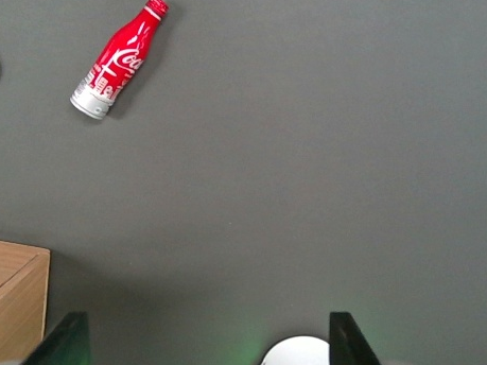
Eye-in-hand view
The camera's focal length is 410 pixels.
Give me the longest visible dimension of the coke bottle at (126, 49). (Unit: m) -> about 0.186 m
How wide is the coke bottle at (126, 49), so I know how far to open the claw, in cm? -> about 5.1 cm
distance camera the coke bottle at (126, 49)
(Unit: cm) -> about 54.9 cm
